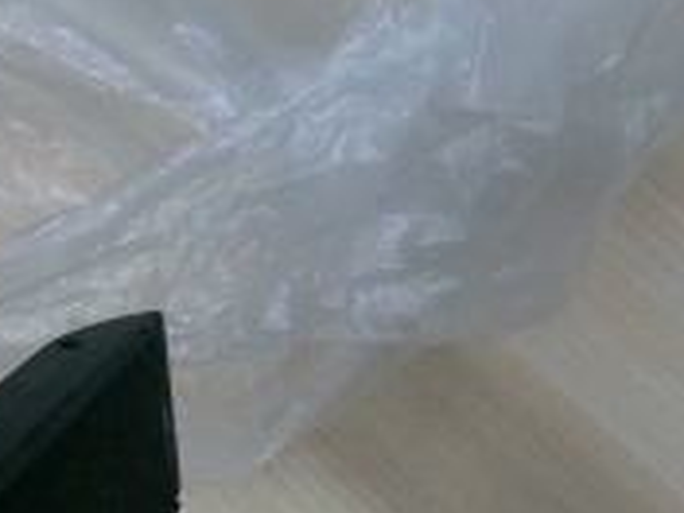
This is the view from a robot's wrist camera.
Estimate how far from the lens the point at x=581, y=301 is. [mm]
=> 172
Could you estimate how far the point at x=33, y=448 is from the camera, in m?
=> 0.072
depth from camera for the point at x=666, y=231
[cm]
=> 17.3
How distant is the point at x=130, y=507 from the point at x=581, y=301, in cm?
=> 11.1
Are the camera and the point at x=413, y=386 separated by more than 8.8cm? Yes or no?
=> Yes
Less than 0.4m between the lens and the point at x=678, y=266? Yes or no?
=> Yes
